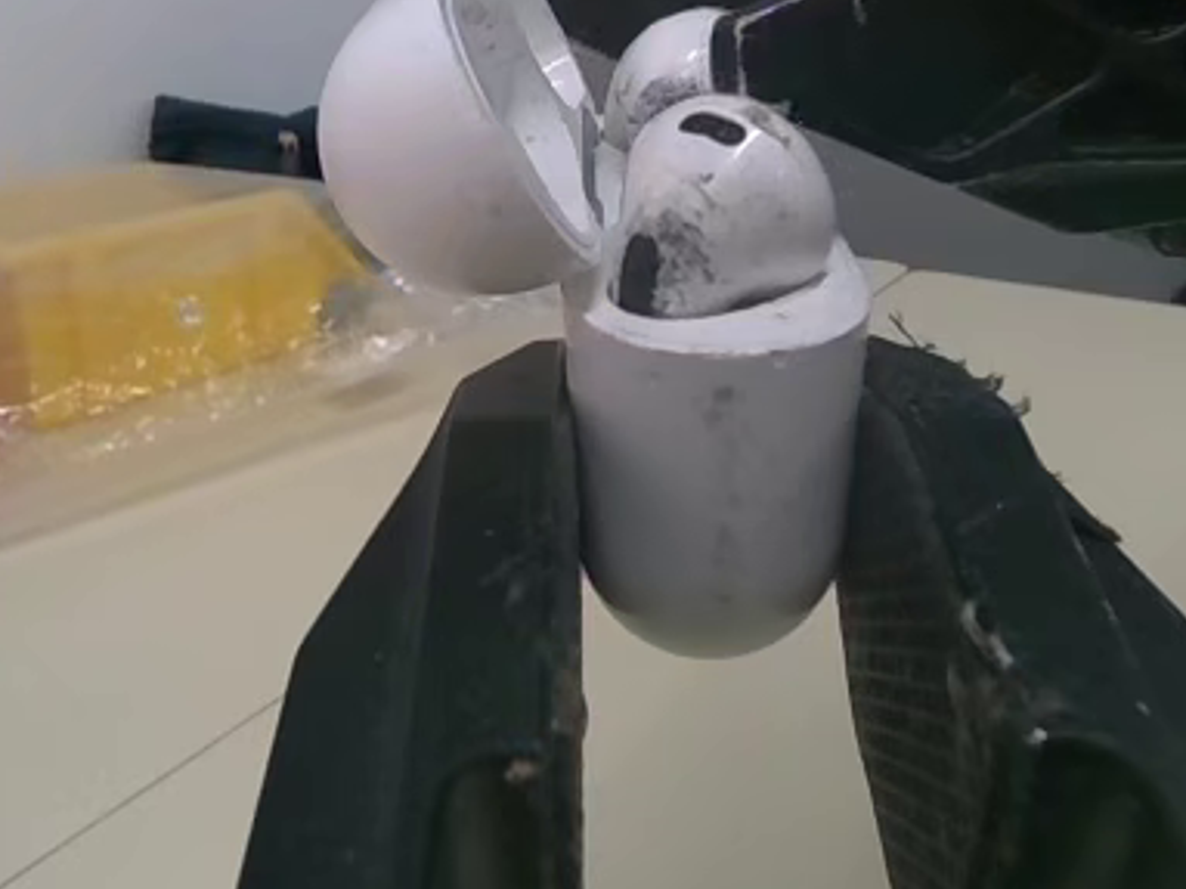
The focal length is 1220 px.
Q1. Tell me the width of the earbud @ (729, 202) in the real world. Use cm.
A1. 1.3cm

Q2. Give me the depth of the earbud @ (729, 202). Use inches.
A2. 2.9in

